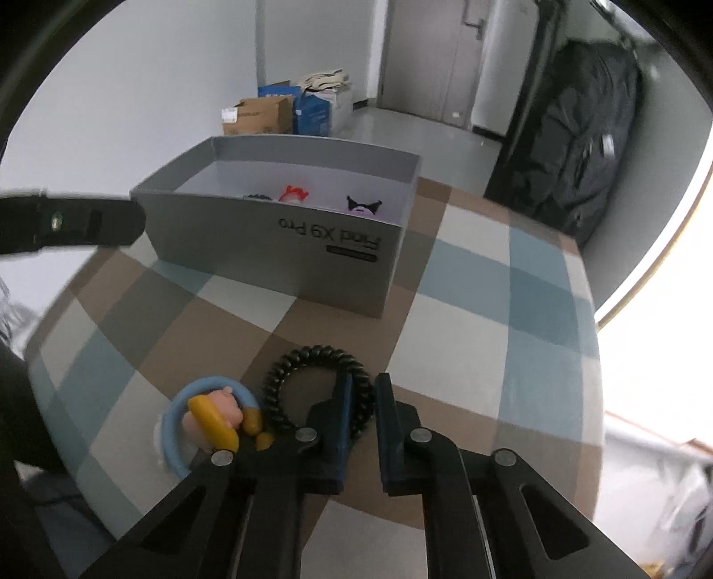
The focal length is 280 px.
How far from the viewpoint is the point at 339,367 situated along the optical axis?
0.132 metres

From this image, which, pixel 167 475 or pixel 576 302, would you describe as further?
pixel 576 302

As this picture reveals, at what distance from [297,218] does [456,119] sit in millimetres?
2484

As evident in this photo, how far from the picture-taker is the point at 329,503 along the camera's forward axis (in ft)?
0.311

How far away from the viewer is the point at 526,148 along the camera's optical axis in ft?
1.111

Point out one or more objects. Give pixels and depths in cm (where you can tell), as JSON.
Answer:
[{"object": "black coil bracelet", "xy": [312, 361]}, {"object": "table", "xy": [490, 312], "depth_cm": 16.5}]

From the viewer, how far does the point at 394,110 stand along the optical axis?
200.7cm

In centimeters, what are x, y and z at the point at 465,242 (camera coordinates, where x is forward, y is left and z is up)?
(20.7, -8.1, 5.4)

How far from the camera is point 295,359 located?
5.13 inches

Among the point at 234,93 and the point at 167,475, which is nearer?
the point at 167,475

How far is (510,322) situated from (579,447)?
0.095 meters

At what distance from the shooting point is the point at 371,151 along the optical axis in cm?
17.1

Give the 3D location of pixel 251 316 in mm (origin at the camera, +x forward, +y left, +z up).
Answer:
(150, 65, -4)

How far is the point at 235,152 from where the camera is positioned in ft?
0.620

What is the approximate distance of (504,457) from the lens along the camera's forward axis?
0.063 metres

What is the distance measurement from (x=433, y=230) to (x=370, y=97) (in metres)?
2.544

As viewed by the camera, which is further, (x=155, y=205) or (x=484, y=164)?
(x=484, y=164)

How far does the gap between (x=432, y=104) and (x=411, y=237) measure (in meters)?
2.416
